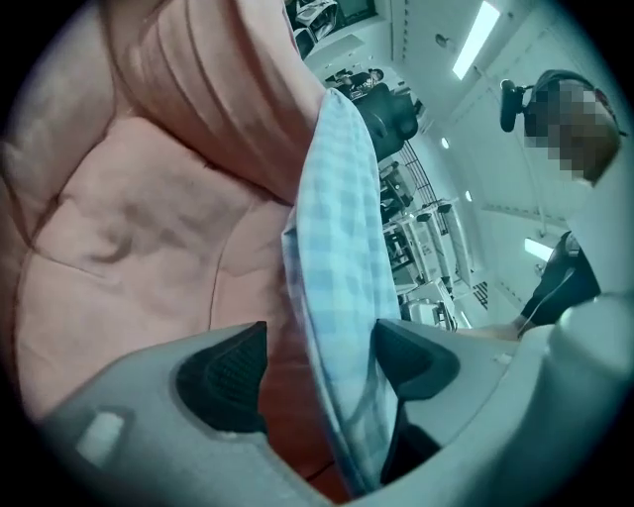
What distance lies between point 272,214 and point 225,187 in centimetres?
7.3

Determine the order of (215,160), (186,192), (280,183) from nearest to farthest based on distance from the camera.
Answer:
(186,192), (215,160), (280,183)

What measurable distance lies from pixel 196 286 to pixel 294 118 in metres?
0.209

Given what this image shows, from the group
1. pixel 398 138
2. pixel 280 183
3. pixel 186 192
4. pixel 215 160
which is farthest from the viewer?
pixel 398 138

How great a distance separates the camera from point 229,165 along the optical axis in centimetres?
15.2

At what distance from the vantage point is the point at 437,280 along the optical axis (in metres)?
0.191

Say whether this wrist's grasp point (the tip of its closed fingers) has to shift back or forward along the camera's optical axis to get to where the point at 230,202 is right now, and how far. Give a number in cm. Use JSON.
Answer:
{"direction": "forward", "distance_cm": 4.8}

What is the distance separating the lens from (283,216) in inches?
8.58

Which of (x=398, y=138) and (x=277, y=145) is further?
(x=398, y=138)

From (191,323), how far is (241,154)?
19.3 cm

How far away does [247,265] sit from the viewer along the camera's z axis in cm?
18.3

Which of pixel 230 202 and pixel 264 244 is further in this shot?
pixel 264 244

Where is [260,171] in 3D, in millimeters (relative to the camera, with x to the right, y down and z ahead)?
(-77, -98, 173)

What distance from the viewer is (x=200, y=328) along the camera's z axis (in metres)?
0.123

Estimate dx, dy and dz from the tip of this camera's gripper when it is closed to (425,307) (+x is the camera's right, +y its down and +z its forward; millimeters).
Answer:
(124, 21, 47)

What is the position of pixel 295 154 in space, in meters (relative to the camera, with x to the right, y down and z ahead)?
(-0.030, -0.115, 0.167)

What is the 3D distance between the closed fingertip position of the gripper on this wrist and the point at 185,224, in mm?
161

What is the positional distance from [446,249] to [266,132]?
3.343 metres

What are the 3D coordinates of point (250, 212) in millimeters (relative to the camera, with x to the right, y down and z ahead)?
(-90, -46, 180)

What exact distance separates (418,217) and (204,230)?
2.908m

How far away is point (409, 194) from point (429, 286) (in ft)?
12.375

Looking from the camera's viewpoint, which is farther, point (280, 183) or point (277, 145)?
point (280, 183)

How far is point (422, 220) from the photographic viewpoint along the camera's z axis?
91.46 inches

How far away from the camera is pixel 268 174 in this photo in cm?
18.0

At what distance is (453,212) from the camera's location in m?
2.020

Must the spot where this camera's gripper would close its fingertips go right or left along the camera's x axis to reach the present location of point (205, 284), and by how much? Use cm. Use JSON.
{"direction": "left", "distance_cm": 13.8}

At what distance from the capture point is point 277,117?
4.81 inches
